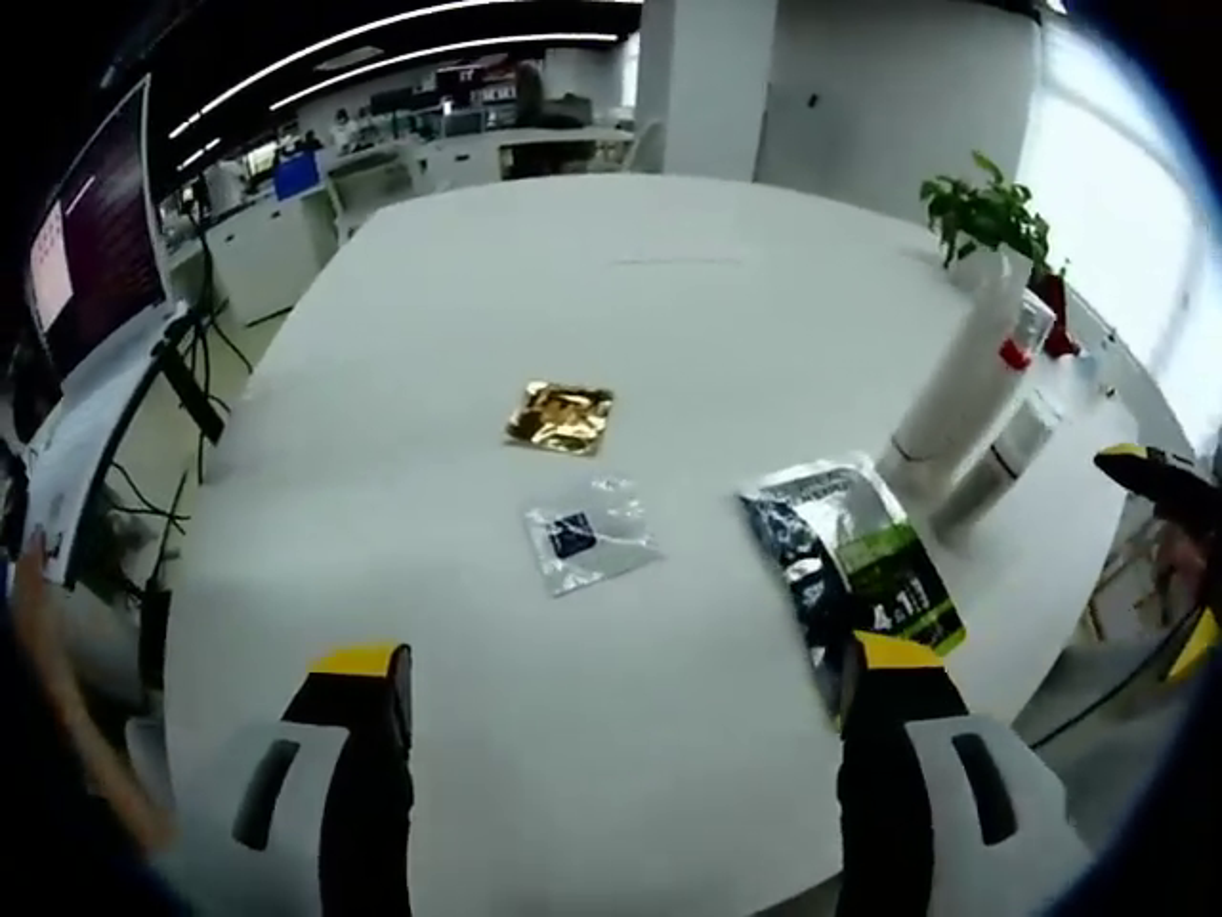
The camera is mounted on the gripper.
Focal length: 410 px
Question: Does the gold foil packet located at (x=562, y=419) measure less than 10 centimeters from side to side?
Answer: Yes.

Question: Need depth of the gold foil packet located at (x=562, y=419) from the camera. (in cm)
Answer: 27.5 centimeters.

